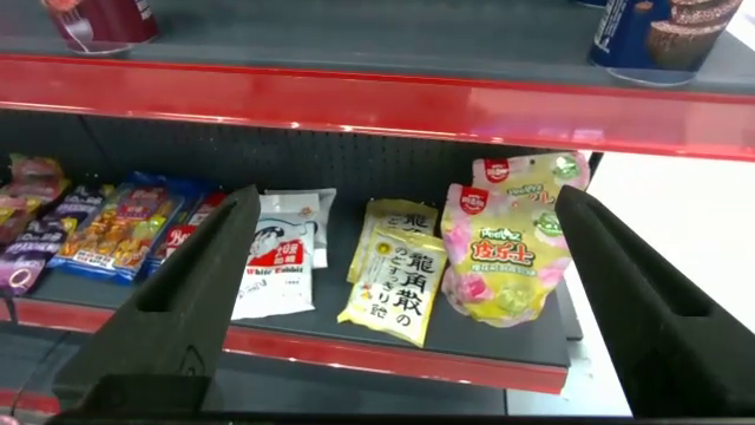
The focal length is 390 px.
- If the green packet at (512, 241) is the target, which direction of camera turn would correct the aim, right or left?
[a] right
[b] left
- a
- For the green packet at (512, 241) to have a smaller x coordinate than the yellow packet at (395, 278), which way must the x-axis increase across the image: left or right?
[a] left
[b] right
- a
